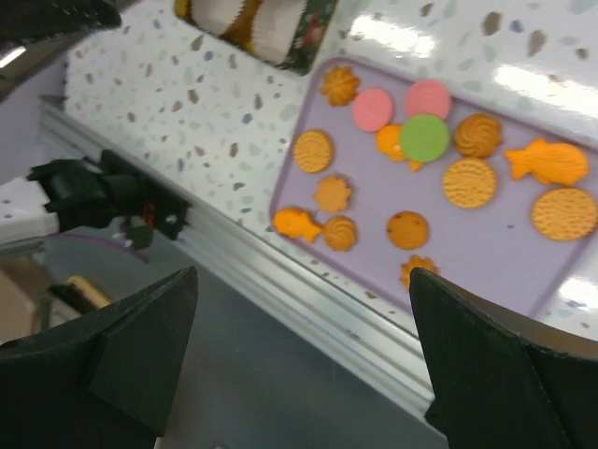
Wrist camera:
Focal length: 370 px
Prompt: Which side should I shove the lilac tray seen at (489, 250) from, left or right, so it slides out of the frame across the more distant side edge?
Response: Right

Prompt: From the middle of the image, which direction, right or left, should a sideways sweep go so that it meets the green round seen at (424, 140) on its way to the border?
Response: Right

